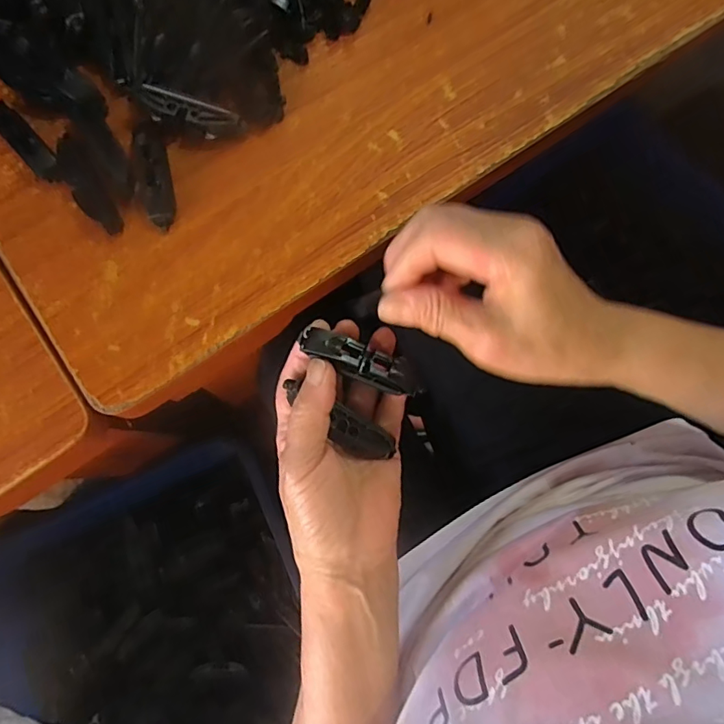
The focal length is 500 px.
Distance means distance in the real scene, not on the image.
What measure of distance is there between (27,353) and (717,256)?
2.637ft

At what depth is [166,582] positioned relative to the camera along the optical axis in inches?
26.40

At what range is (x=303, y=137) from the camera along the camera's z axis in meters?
0.36

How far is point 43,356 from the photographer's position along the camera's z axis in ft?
1.07

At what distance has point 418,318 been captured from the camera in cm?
26.2

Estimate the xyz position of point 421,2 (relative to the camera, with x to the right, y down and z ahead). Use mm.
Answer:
(46, -280, 387)

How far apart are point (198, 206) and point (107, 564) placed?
537 millimetres

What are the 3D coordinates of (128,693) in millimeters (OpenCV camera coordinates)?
(-302, 429, 643)

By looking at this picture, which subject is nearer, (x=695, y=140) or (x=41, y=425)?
(x=41, y=425)

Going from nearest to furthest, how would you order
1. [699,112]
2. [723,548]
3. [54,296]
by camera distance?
[723,548] → [54,296] → [699,112]

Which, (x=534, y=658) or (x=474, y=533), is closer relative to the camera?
(x=534, y=658)

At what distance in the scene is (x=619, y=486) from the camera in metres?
0.35

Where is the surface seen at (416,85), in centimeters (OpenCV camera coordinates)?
(4.1, -20.6, 37.2)

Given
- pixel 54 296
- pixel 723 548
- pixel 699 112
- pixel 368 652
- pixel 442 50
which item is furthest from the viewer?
pixel 699 112

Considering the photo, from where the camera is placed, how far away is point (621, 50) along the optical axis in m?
0.38

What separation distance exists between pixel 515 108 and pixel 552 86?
0.112 feet

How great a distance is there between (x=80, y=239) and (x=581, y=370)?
33.1cm

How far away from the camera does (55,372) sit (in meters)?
0.32

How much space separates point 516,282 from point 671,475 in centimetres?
21.5

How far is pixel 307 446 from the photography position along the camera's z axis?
27.9 centimetres

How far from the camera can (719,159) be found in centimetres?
65.1

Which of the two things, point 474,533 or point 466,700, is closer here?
point 466,700

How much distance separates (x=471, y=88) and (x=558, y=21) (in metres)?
0.09
